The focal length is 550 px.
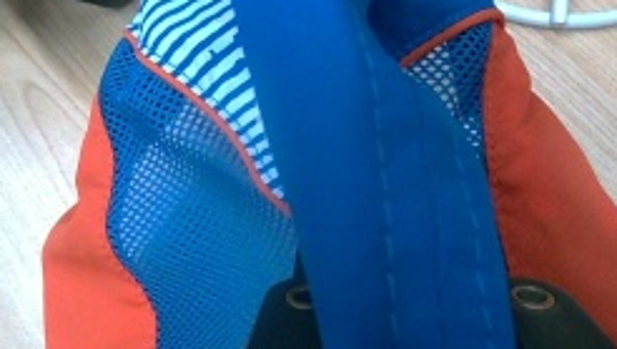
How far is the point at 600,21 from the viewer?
0.632 feet

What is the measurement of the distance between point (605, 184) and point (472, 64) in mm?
95

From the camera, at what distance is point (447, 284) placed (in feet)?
0.218

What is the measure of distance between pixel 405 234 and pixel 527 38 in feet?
0.517

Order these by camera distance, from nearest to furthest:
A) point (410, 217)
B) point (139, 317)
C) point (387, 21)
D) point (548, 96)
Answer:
1. point (410, 217)
2. point (387, 21)
3. point (139, 317)
4. point (548, 96)

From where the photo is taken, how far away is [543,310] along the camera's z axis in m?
0.073

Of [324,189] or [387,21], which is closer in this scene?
[324,189]

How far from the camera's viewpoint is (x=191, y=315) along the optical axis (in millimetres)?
132

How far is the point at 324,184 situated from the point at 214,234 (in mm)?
64

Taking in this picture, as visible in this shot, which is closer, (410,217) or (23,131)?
(410,217)

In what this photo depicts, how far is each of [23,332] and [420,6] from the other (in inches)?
6.42

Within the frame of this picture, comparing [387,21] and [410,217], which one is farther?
[387,21]

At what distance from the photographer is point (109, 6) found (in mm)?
203

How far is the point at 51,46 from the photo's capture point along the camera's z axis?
213mm

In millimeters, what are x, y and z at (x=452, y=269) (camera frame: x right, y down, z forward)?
(18, 12, 67)

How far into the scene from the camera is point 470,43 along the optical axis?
0.381 feet

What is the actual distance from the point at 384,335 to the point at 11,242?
6.75 inches

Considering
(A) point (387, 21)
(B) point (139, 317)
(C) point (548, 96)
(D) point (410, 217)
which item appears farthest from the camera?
(C) point (548, 96)

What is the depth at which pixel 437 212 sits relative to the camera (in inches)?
2.70

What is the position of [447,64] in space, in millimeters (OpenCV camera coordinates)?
(30, -23, 115)

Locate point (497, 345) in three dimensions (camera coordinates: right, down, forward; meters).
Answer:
(0.024, 0.021, 0.066)

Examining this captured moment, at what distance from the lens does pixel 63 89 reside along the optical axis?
0.208 metres

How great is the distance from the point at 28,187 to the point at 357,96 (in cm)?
16.7
